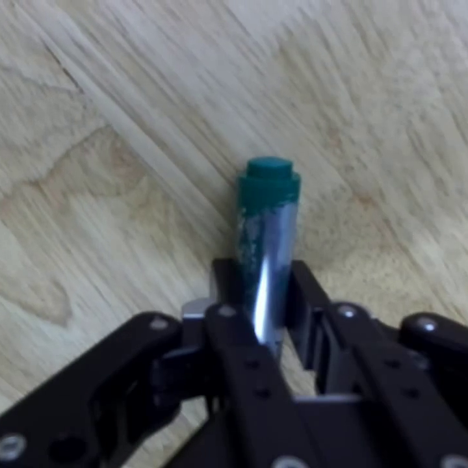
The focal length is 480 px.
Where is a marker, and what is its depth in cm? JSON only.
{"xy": [267, 182], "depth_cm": 14.2}
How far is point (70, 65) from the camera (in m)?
0.150
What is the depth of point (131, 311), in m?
0.177
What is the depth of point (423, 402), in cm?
8.6
